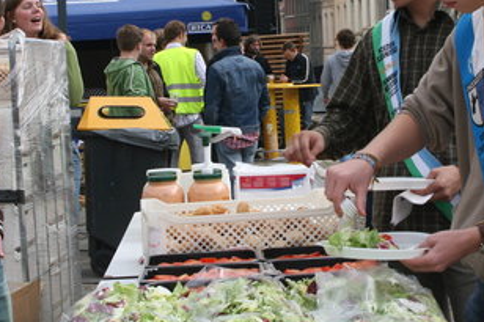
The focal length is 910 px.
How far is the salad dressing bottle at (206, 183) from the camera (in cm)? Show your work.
Endpoints: (187, 191), (230, 191)
Real size ≈ 16.6 cm
Size in pixels = 230 − 187 = 43 px
Depth = focal length × real size ÷ size in pixels = 910 × 16.6 ÷ 43 = 351.3 cm
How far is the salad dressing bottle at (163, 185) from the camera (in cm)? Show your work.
Endpoints: (141, 192), (184, 192)
Real size ≈ 16.2 cm
Size in pixels = 184 − 141 = 43 px
Depth = focal length × real size ÷ size in pixels = 910 × 16.2 ÷ 43 = 342.8 cm
